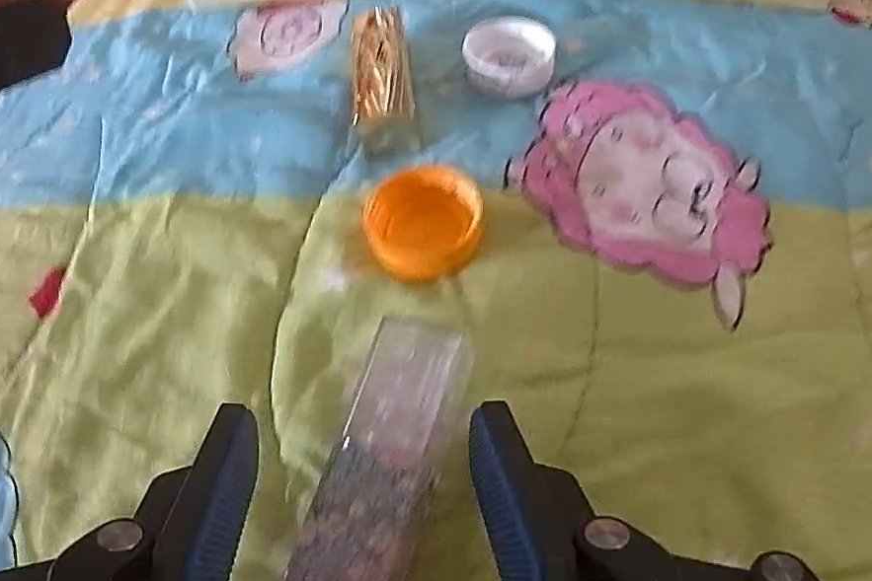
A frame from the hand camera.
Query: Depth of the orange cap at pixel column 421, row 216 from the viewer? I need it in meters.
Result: 0.163 m.
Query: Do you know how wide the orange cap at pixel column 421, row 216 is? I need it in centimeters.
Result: Best guess: 3.1 cm.
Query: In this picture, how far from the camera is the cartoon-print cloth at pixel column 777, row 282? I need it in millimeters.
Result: Its depth is about 135 mm.
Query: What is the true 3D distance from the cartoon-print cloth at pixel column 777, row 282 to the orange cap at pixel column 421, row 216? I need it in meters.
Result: I get 0.101 m.
